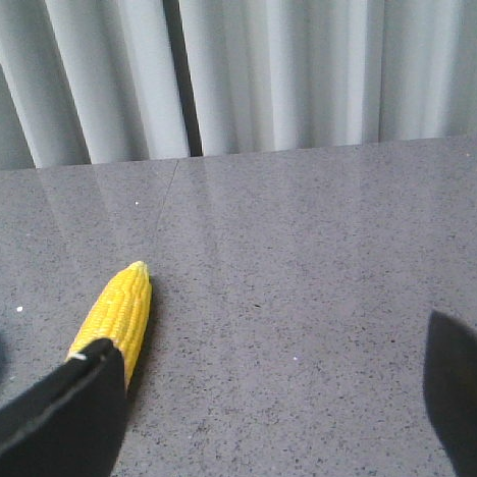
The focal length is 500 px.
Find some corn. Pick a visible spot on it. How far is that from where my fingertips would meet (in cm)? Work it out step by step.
Where the fingertips would meet: pixel (280, 370), depth ≈ 11.7 cm
Corn: pixel (118, 316), depth ≈ 40.2 cm
Forward = object depth - fingertip depth = 40.2 - 11.7 = 28.5 cm
Right of the fingertips ≈ -12.2 cm
Down from the fingertips ≈ 3.5 cm
Total distance = √(forward² + right² + down²) = √(28.5² + (-12.2)² + 3.5²) = 31.2 cm
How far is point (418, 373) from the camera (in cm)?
38.8
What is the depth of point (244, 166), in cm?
73.1
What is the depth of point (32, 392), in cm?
8.8
